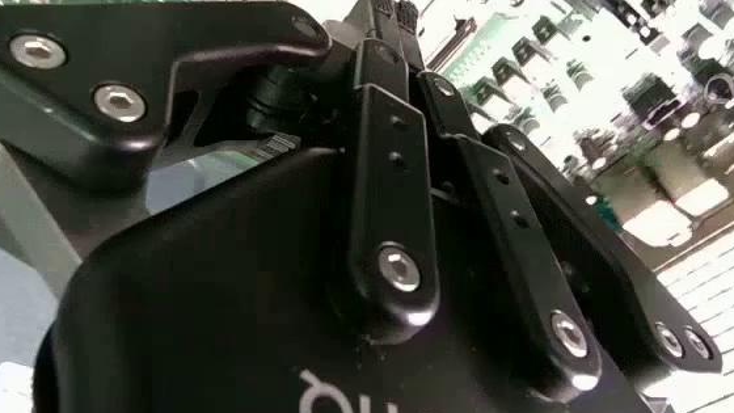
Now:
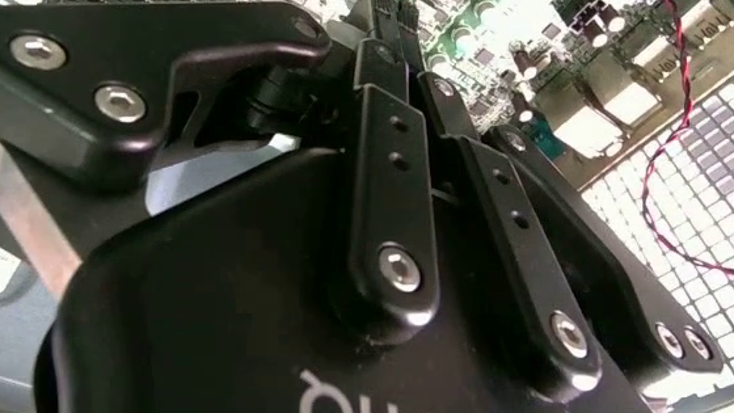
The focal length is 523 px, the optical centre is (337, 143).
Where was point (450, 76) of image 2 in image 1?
hidden
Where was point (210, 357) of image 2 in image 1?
on the gripper
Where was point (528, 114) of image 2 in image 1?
[593, 199]
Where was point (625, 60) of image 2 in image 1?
[693, 152]
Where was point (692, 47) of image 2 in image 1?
out of view
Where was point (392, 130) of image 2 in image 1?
on the gripper
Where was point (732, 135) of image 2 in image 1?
out of view
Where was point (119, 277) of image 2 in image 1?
on the gripper
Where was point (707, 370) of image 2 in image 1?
on the gripper
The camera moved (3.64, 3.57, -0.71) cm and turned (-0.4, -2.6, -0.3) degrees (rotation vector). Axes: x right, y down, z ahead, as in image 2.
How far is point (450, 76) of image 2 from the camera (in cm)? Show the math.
Same point in image 1: hidden, so can't triangulate
Depth ≈ 22.4 cm
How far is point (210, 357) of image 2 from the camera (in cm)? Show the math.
Same point in image 1: it moves with the camera, so can't triangulate
Depth ≈ 5.7 cm
